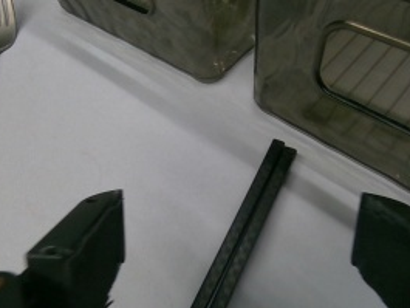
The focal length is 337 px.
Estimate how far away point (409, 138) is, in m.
0.122
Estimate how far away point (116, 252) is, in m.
0.089
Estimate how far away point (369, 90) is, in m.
0.171
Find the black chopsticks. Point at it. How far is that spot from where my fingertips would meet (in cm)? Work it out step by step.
Where the fingertips would meet: pixel (232, 211), depth ~ 11.2 cm
Black chopsticks: pixel (237, 248), depth ~ 13.6 cm
Ahead = object depth - fingertip depth = 13.6 - 11.2 = 2.4 cm
Right of the fingertips ~ 0.4 cm
Down from the fingertips ~ 1.7 cm
Straight-line distance = sqrt(ahead**2 + right**2 + down**2) = sqrt(2.4**2 + 0.4**2 + 1.7**2) = 3.0 cm
